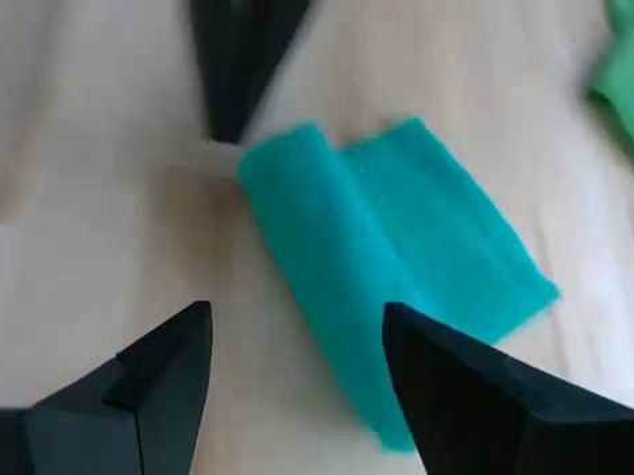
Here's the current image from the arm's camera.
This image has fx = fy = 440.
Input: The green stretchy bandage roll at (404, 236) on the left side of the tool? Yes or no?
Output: no
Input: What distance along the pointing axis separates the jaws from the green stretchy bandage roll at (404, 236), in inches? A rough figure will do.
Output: 3 in
